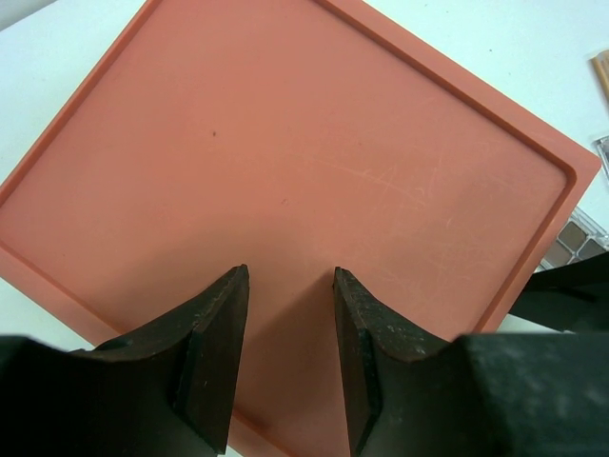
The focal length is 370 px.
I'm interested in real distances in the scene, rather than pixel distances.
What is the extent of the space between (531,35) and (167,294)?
0.350m

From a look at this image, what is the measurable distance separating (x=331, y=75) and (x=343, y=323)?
107 mm

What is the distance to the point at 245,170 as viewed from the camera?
0.159 metres

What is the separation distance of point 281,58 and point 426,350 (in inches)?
5.49

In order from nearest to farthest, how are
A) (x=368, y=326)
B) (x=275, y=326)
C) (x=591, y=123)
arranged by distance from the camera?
(x=368, y=326)
(x=275, y=326)
(x=591, y=123)

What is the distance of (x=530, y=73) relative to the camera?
31.0 centimetres

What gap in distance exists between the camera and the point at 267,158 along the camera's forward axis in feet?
0.523

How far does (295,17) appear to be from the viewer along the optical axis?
0.542ft

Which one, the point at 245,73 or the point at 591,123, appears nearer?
the point at 245,73

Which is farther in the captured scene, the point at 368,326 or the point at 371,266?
the point at 371,266

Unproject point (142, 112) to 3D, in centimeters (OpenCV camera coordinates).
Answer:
(-7.2, -5.0, 16.1)

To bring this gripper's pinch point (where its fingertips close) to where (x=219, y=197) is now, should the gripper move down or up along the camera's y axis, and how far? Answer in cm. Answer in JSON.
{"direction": "up", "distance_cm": 3.2}

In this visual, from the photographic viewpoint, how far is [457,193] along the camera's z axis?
0.518ft

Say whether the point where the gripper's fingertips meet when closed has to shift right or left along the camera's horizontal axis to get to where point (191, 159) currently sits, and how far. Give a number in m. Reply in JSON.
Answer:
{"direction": "left", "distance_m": 0.043}

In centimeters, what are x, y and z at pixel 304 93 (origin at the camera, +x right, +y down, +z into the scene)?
(-0.1, -5.9, 16.2)

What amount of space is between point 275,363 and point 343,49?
13.8cm

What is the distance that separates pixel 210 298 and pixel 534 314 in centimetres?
20.0

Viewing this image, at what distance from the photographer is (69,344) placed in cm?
28.7

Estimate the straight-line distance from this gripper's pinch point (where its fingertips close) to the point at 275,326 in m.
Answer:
0.023

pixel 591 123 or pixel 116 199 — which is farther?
pixel 591 123

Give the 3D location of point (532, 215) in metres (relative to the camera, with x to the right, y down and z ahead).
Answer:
(0.095, -0.006, 0.157)

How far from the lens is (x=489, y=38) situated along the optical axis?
31.2 cm

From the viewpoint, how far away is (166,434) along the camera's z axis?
69 millimetres

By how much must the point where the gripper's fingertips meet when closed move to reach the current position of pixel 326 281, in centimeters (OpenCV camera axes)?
(1.5, 0.3, 0.7)

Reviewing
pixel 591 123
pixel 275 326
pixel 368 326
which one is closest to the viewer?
pixel 368 326

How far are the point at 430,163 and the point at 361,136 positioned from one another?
3.2cm

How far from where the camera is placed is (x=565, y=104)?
308 mm
